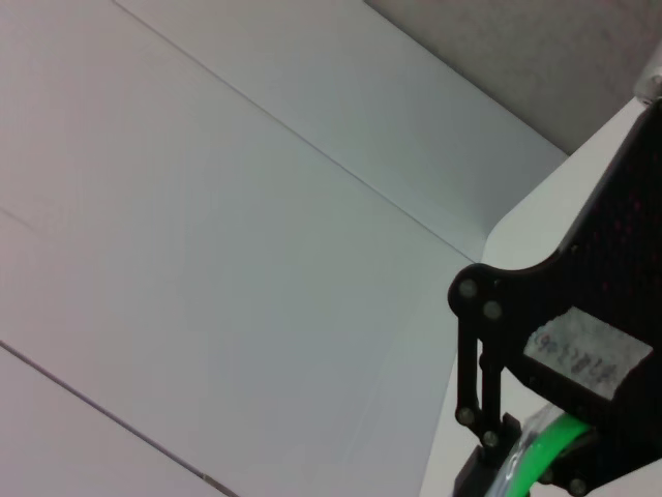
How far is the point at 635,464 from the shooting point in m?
0.166

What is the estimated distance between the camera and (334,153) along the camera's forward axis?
682mm

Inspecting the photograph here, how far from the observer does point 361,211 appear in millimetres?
654

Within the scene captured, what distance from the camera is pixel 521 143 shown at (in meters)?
0.870

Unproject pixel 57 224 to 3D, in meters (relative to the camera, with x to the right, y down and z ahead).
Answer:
(-0.203, -0.021, 0.483)

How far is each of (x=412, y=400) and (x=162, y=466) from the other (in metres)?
0.225

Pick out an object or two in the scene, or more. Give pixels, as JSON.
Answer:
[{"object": "zipper", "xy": [548, 444]}]

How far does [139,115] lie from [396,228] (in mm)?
279

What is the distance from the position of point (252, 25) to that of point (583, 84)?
441 mm

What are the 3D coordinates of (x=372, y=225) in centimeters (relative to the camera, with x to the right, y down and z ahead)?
(5.0, -2.7, 65.0)

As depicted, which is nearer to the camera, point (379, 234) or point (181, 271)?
point (181, 271)

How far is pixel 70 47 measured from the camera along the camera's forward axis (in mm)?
588

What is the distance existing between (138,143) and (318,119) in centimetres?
21.6

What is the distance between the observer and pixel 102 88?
58.0cm

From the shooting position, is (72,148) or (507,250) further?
(507,250)

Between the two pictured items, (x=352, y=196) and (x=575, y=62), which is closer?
(x=352, y=196)

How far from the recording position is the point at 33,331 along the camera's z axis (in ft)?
1.412

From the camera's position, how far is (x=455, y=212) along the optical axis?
2.383 ft
